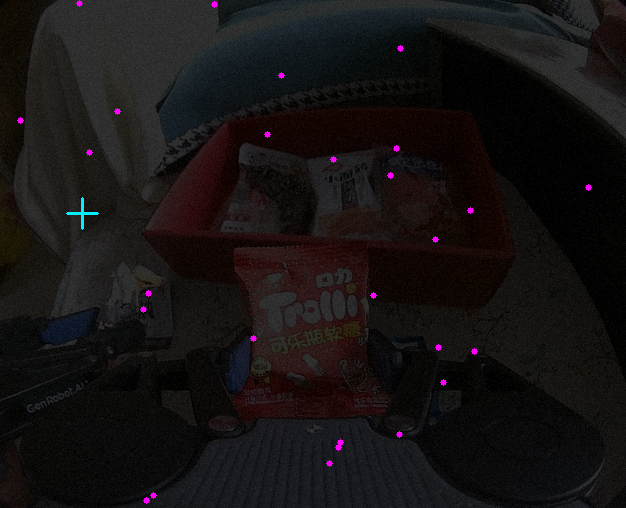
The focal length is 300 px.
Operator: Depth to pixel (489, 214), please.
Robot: 18.8 cm
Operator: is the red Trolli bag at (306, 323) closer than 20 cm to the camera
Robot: yes
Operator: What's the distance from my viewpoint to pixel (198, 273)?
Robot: 26.0 cm
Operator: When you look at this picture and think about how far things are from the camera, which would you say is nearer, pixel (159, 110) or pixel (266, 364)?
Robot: pixel (266, 364)
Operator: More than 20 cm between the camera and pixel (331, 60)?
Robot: yes
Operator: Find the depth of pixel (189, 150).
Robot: 33.2 cm
